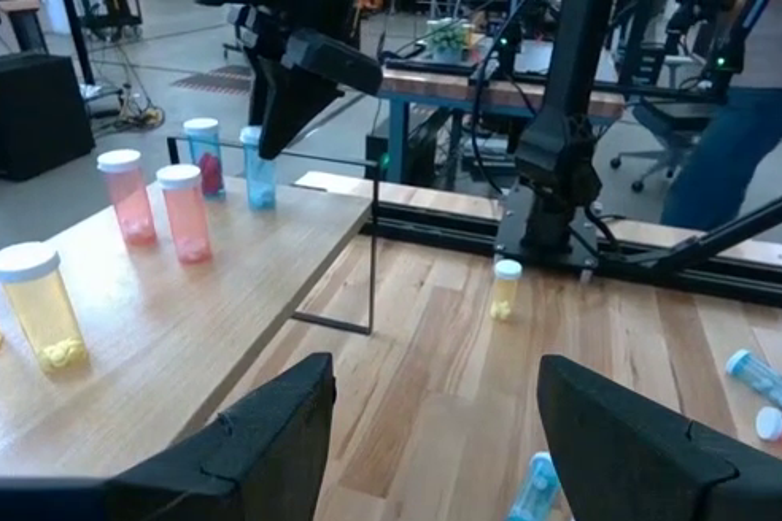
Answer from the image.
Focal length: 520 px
Question: How long is the yellow bottle located at (26, 262) from one end to the other? Answer in a sentence.
Answer: A ruler laid along the yellow bottle located at (26, 262) would read about 6.4 cm.

Question: I'd like to know the distance between the yellow bottle located at (26, 262) and the blue bottle located at (747, 367). Answer in a sentence.
Answer: A straight line from the yellow bottle located at (26, 262) to the blue bottle located at (747, 367) would be 56.0 cm long.

